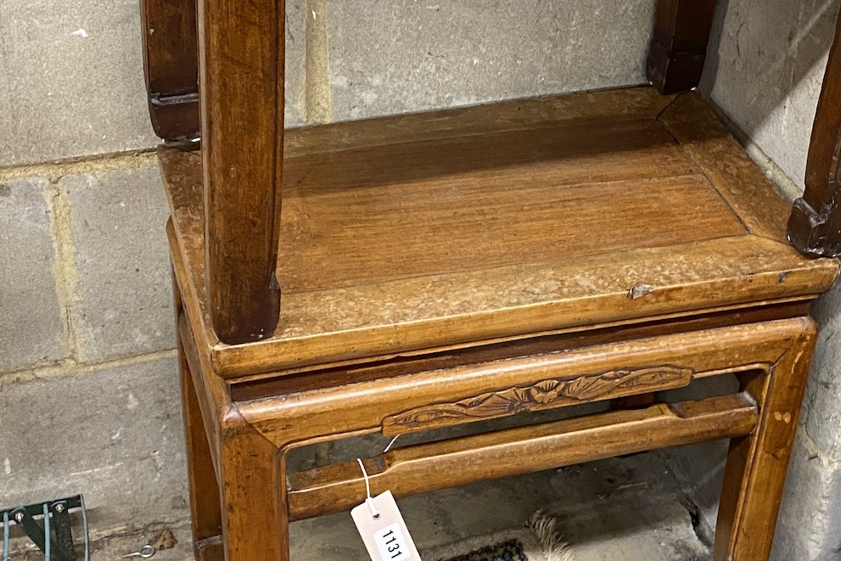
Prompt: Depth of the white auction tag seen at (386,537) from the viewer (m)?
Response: Estimated at 1.858 m.

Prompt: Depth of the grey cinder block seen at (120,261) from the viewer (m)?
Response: Estimated at 2.105 m.

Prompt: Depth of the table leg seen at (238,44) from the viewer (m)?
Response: Estimated at 1.552 m.

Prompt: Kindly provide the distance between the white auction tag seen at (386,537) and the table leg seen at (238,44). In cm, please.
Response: 54.7 cm

